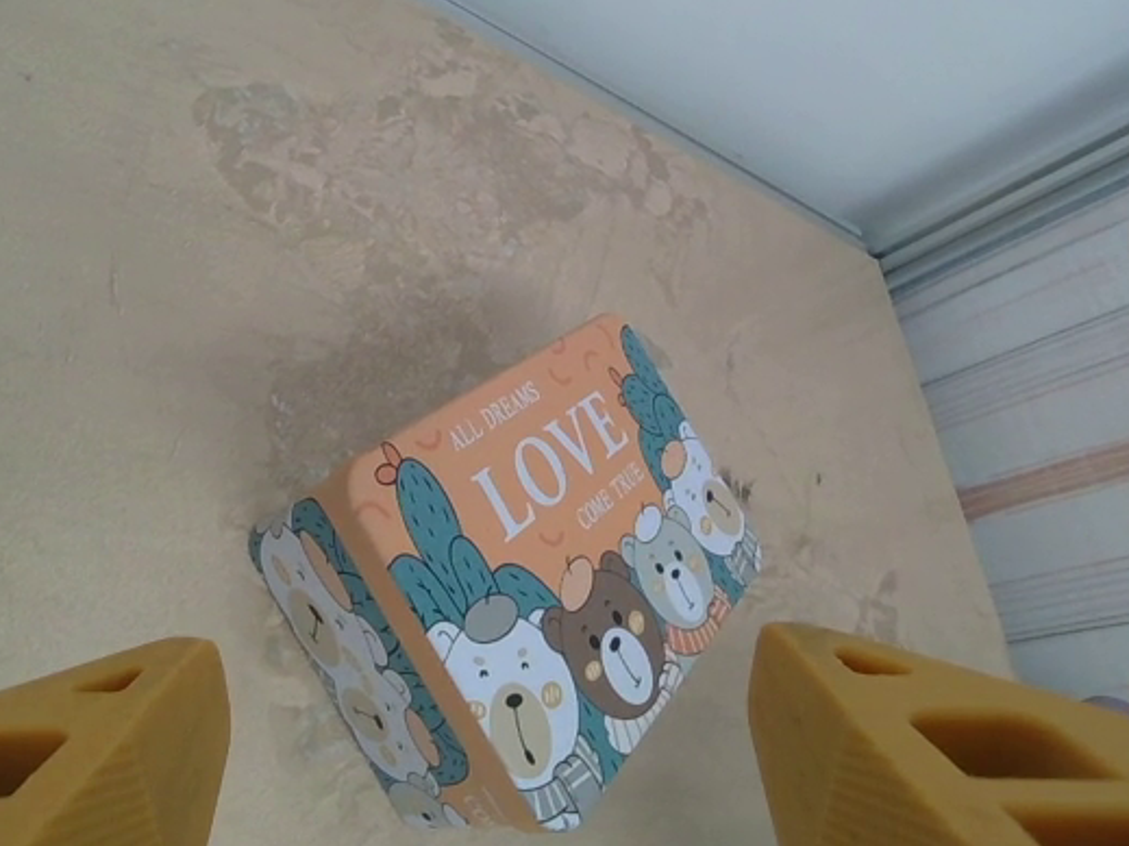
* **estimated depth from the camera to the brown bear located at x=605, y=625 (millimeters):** 291
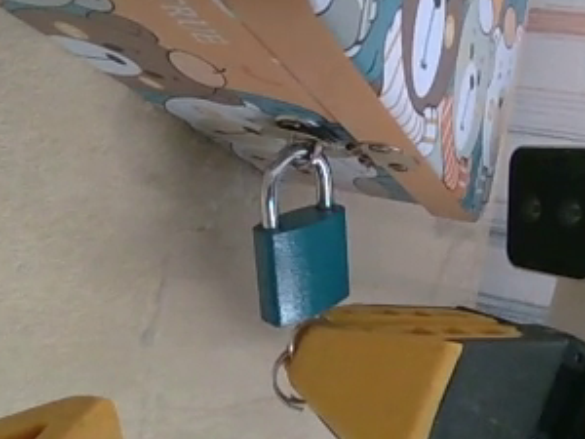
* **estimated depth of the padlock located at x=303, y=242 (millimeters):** 182
